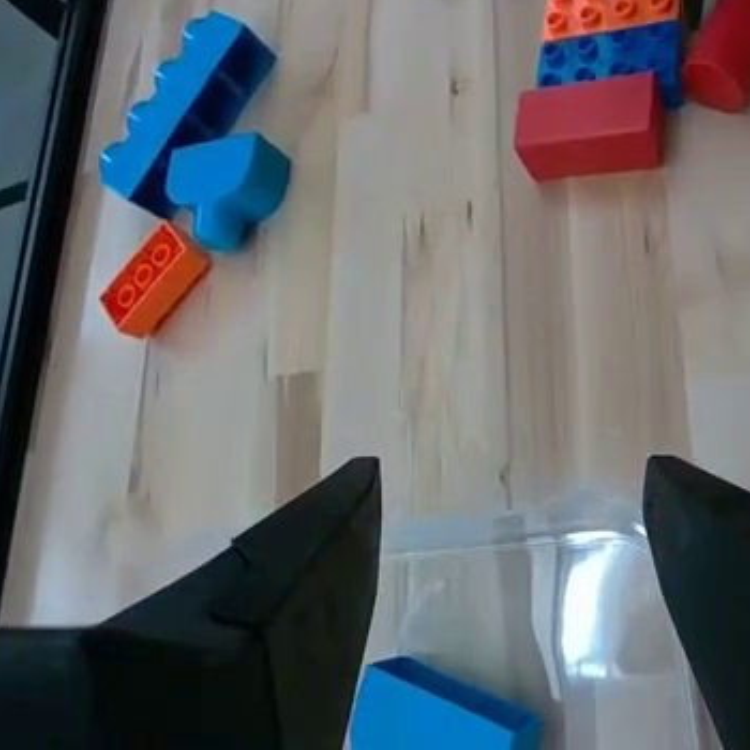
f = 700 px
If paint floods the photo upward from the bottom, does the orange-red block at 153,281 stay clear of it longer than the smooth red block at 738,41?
no
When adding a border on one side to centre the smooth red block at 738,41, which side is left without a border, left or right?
left
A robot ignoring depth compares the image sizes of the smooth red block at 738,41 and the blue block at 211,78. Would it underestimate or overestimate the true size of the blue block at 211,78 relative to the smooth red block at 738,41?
underestimate
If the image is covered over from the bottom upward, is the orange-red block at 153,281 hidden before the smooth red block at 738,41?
yes
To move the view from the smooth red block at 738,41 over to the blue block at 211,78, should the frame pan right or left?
left
